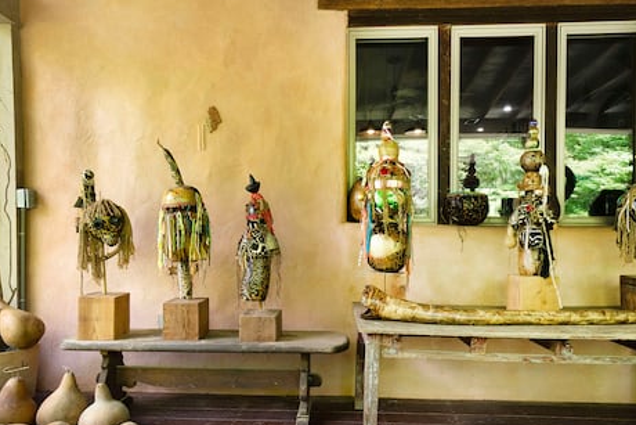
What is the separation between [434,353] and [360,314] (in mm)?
449

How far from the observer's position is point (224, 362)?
9.94ft

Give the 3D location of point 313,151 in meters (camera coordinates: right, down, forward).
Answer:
(-0.03, -0.42, 3.06)

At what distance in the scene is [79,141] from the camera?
10.4 feet

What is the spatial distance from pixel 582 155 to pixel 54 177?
3750 millimetres

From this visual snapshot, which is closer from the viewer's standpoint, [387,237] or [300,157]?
[387,237]

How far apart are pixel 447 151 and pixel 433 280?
927mm

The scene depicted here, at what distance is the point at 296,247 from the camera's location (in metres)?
3.05

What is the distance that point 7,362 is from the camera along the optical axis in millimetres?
2599

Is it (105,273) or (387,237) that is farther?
(105,273)

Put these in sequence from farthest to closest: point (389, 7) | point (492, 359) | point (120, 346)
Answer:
point (389, 7) > point (120, 346) > point (492, 359)

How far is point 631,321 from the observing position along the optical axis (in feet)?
7.33

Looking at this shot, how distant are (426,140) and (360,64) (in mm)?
744

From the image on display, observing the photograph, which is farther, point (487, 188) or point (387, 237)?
point (487, 188)

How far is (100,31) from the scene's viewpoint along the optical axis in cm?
318

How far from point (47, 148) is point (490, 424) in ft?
11.4

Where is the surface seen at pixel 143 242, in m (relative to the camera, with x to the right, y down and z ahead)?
(-1.23, 0.22, 3.12)

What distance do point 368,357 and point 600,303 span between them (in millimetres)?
1845

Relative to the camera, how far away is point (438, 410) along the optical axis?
2.76 metres

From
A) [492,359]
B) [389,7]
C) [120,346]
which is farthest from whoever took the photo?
[389,7]

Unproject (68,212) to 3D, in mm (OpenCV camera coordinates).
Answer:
(-1775, 4, 3166)

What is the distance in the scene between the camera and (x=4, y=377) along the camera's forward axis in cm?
258

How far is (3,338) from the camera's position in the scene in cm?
270
